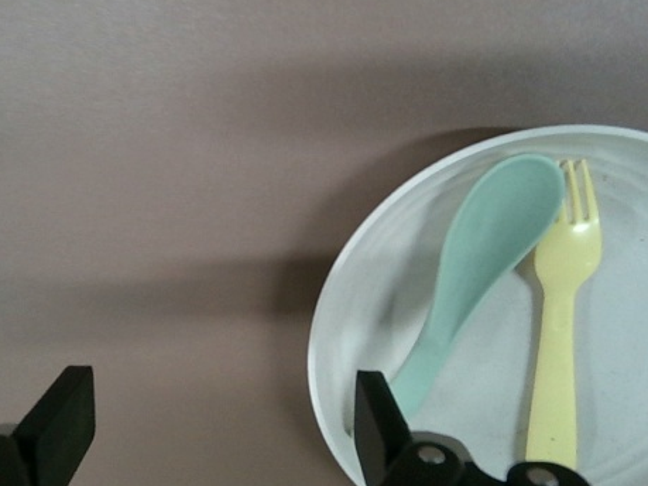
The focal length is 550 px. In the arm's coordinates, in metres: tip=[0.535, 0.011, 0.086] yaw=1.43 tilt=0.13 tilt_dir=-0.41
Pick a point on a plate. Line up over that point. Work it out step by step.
Plate: at (641, 305)
Going straight down, the gripper lands at: (243, 294)
Gap right in the picture ≈ 0.182 m
Gap up in the picture ≈ -0.006 m
Picture right, in the arm's axes = (cos(yaw), sin(yaw)) = (cos(1.43), sin(1.43)) = (0.140, 0.990)
Picture up, in the arm's axes = (-sin(yaw), cos(yaw)) = (-0.990, 0.140)
Move = gap right · picture right + gap up · picture up = 0.182 · (0.140, 0.990) + (-0.006) · (-0.990, 0.140) = (0.031, 0.179) m
Goal = tip + move = (0.535, 0.011) + (0.031, 0.179) = (0.566, 0.190) m
Length of the move = √(0.031² + 0.179²) = 0.182 m
Lined up to begin with (within 0.02 m)? 0.182 ≥ 0.02, so no
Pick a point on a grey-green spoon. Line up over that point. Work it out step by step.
Grey-green spoon: at (510, 209)
Going straight down, the gripper lands at: (243, 294)
Gap right in the picture ≈ 0.112 m
Gap up in the picture ≈ 0.043 m
Picture right, in the arm's axes = (cos(yaw), sin(yaw)) = (cos(1.43), sin(1.43)) = (0.140, 0.990)
Picture up, in the arm's axes = (-sin(yaw), cos(yaw)) = (-0.990, 0.140)
Move = gap right · picture right + gap up · picture up = 0.112 · (0.140, 0.990) + 0.043 · (-0.990, 0.140) = (-0.027, 0.117) m
Goal = tip + move = (0.535, 0.011) + (-0.027, 0.117) = (0.508, 0.128) m
Length of the move = √((-0.027)² + 0.117²) = 0.120 m
Lined up to begin with (within 0.02 m)? 0.120 ≥ 0.02, so no
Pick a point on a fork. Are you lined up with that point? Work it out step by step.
Fork: at (569, 252)
Going straight down, the gripper lands at: (243, 294)
Gap right in the picture ≈ 0.140 m
Gap up in the picture ≈ 0.024 m
Picture right, in the arm's axes = (cos(yaw), sin(yaw)) = (cos(1.43), sin(1.43)) = (0.140, 0.990)
Picture up, in the arm's axes = (-sin(yaw), cos(yaw)) = (-0.990, 0.140)
Move = gap right · picture right + gap up · picture up = 0.140 · (0.140, 0.990) + 0.024 · (-0.990, 0.140) = (-0.004, 0.142) m
Goal = tip + move = (0.535, 0.011) + (-0.004, 0.142) = (0.531, 0.153) m
Length of the move = √((-0.004)² + 0.142²) = 0.142 m
Lined up (within 0.02 m)? 0.142 ≥ 0.02, so no
